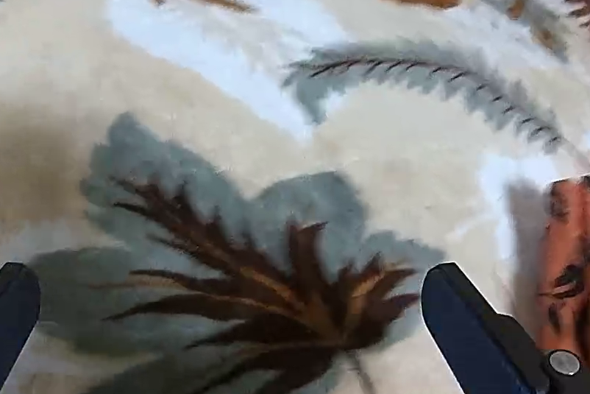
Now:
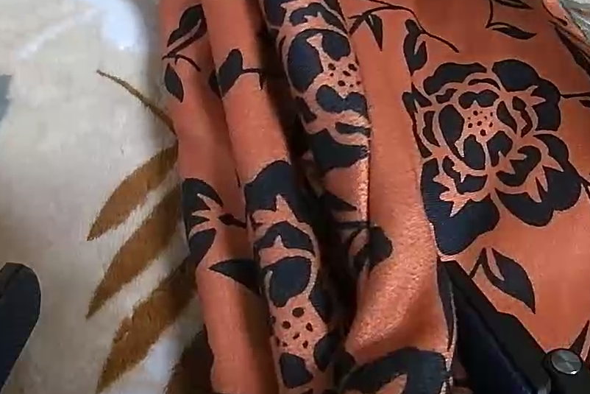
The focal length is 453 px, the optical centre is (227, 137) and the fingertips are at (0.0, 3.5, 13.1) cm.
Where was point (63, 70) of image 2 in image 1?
[477, 265]
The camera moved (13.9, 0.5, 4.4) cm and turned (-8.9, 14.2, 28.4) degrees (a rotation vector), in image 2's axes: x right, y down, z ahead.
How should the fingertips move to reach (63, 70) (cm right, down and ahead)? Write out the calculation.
Same point in image 1: (477, 265)
Lens distortion: too large to triangulate
Depth by eye ≈ 16.3 cm
Right of the camera ≈ -6.3 cm
Down from the camera ≈ -2.6 cm
From the fingertips = (right, down, depth) - fingertips = (-6.3, -2.6, 16.3) - (0.0, 3.5, 13.1) = (-6.3, -6.1, 3.2) cm
If I closed now, would that point be between the fingertips? no
